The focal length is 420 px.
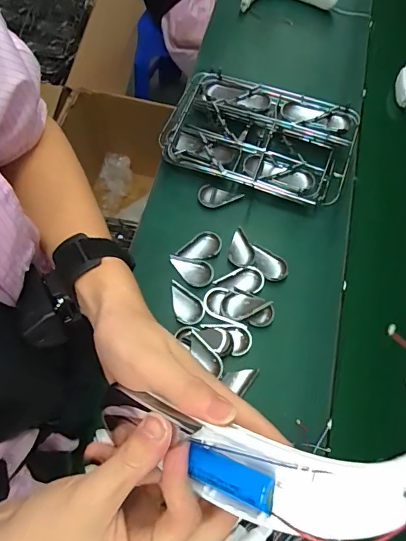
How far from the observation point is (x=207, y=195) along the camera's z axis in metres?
0.817

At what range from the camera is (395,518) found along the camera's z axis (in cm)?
22.8

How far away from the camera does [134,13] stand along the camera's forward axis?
5.194ft

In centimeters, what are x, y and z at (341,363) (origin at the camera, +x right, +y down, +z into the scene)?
(36.4, 24.3, 111.3)

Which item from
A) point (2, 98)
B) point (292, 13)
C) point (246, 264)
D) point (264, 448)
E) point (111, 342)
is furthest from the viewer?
point (292, 13)

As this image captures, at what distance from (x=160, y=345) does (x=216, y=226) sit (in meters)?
0.548

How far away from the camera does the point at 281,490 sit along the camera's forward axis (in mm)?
243

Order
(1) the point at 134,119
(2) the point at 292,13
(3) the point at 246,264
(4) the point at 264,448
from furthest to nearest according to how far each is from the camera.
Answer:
1. (1) the point at 134,119
2. (2) the point at 292,13
3. (3) the point at 246,264
4. (4) the point at 264,448

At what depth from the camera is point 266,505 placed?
0.768 feet

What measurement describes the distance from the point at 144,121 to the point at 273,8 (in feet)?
1.874

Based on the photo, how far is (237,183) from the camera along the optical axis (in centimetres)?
82.0

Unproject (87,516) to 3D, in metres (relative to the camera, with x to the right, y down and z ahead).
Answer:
(-0.062, 0.133, 0.229)

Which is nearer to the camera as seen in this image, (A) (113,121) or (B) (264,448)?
(B) (264,448)

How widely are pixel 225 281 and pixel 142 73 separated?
1237mm

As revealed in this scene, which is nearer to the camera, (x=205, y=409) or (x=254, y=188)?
(x=205, y=409)

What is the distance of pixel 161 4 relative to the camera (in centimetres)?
128.8

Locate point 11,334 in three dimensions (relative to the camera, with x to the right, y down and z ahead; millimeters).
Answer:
(-144, 48, 318)

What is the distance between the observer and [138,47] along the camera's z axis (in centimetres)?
154.7

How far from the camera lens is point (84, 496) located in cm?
23.3

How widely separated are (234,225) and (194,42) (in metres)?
0.802

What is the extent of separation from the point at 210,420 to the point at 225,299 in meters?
0.491

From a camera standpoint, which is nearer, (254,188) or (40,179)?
(40,179)

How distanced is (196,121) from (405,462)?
0.744m
